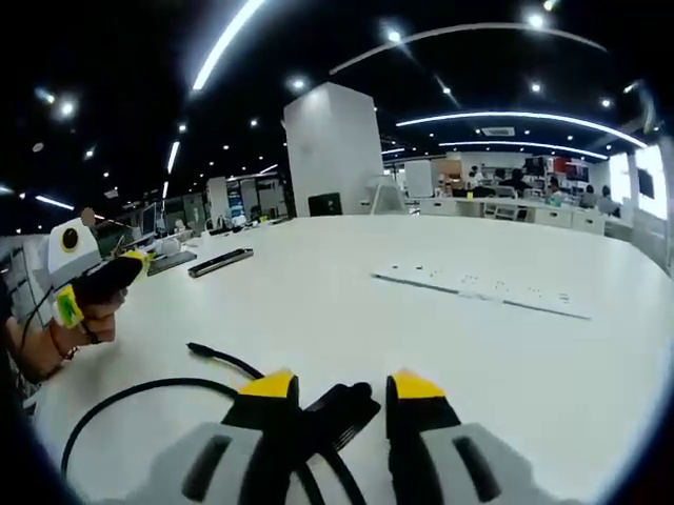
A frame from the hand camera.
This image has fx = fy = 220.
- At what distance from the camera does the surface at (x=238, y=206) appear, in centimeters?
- Roughly 541.3 cm from the viewpoint.
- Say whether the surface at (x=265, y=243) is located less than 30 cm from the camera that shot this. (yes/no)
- No
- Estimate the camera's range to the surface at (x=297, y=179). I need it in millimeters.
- It's 3060 mm away.
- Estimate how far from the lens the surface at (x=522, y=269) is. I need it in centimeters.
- 24.4 cm.
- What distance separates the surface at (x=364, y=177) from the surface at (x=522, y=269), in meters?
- ~2.995 m
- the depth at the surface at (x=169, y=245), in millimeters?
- The depth is 791 mm.
